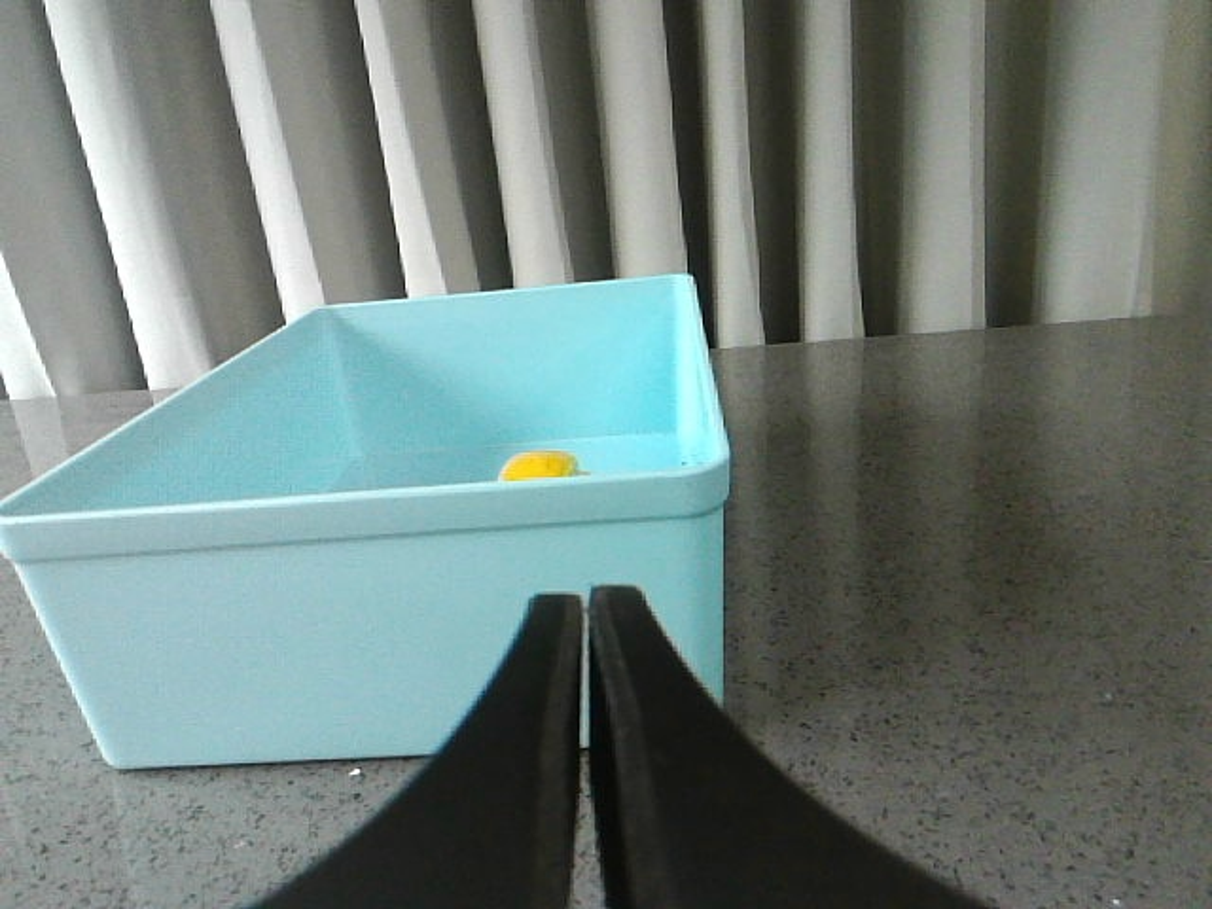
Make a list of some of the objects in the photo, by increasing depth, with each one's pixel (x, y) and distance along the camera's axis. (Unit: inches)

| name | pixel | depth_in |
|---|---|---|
| light blue bin | [326, 544] | 11.4 |
| yellow object | [529, 464] | 17.9 |
| gray curtain | [182, 182] | 31.9 |

